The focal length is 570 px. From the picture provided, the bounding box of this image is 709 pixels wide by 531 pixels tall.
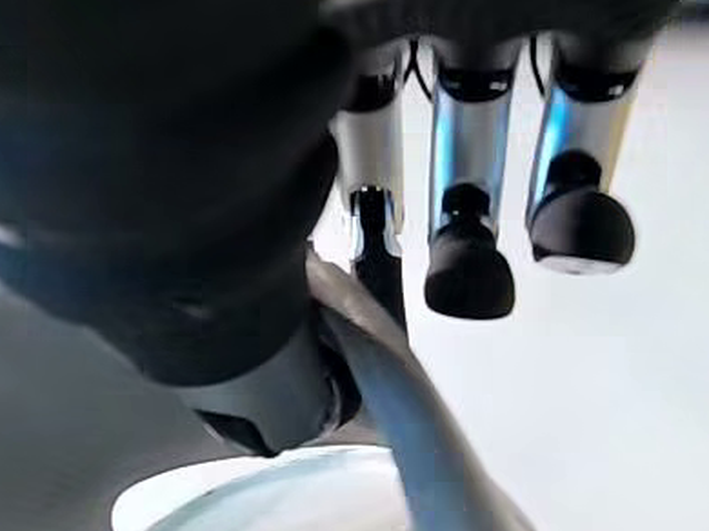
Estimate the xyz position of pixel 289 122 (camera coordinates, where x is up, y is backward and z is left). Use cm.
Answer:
(1.4, -6.0, 0.6)

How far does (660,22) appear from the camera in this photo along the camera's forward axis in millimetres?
79

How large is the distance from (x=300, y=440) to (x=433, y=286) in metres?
0.056

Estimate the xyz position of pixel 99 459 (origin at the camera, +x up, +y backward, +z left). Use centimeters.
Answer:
(-5.8, -16.7, 7.7)

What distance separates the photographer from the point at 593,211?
13.1cm

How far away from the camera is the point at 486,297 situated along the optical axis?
0.144 m

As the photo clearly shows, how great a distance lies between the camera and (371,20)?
0.065 metres

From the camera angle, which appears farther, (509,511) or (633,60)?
(633,60)

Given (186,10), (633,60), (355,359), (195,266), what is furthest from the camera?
(633,60)

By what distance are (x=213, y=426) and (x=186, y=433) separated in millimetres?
69

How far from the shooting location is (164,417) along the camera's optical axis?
0.167 meters

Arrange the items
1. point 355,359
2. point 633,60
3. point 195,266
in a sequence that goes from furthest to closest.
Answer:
point 633,60 → point 355,359 → point 195,266

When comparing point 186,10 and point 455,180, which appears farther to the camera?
point 455,180

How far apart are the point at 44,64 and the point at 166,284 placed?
0.095 feet

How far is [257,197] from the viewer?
64 millimetres

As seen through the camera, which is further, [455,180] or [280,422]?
[455,180]

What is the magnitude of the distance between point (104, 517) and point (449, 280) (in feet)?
0.428

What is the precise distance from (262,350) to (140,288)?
25 millimetres

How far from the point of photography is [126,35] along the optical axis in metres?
0.044

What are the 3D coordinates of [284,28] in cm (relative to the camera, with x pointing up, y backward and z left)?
(2.0, -5.2, 0.6)

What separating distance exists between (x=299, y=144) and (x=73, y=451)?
0.143 meters

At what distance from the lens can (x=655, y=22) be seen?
0.077 metres

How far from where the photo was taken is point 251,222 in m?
0.065
